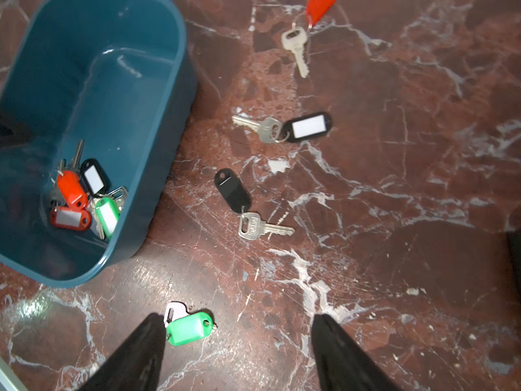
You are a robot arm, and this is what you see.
tool tip to the black-tagged key at (228, 183) - 145 mm
the white tag at (308, 126) side relative to gripper (left/right) - right
Vertical direction from the tool axis to the white tag at (308, 126) in wrist view - up
required lateral move for the silver key at (259, 227) - right
